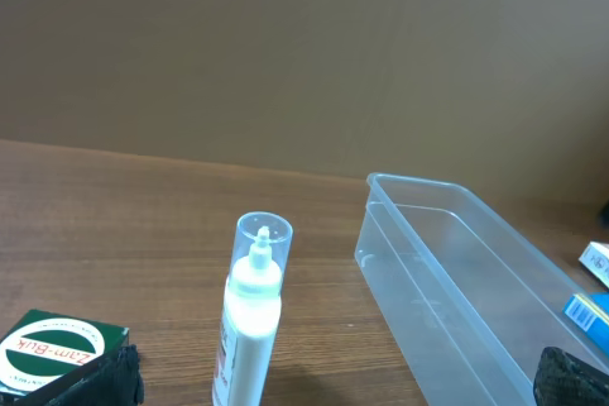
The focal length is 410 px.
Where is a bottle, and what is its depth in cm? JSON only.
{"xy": [252, 310], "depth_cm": 21.5}
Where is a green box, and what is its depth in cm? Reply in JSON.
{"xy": [52, 342], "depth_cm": 25.3}
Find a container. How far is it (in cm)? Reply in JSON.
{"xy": [468, 254], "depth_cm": 47.0}
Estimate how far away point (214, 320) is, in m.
0.34
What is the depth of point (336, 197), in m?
0.60
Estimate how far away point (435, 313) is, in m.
0.31
